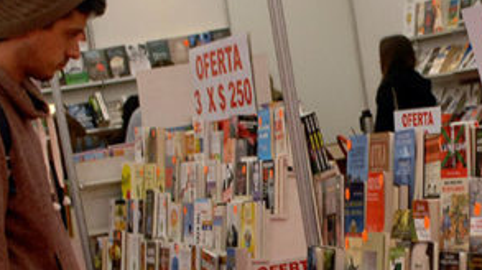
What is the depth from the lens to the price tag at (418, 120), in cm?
302.1
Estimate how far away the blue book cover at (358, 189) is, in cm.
295.1
